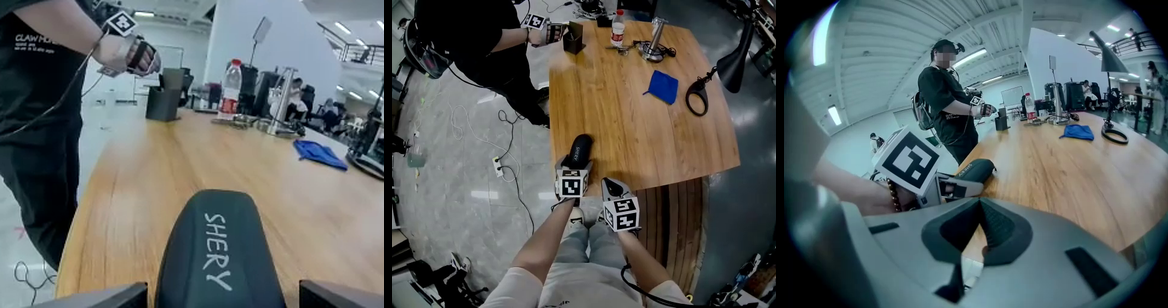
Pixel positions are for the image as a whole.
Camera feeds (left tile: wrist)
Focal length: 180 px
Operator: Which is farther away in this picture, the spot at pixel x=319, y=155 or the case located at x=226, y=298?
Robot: the spot at pixel x=319, y=155
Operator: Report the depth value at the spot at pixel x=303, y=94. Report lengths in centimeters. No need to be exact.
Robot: approximately 380 centimeters
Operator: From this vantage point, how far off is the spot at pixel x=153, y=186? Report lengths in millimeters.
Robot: approximately 236 millimeters
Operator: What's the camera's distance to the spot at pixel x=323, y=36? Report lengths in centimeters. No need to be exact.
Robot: approximately 365 centimeters
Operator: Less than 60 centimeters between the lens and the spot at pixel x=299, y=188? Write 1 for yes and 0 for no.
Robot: 1
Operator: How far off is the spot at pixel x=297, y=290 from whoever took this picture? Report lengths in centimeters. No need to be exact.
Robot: approximately 10 centimeters
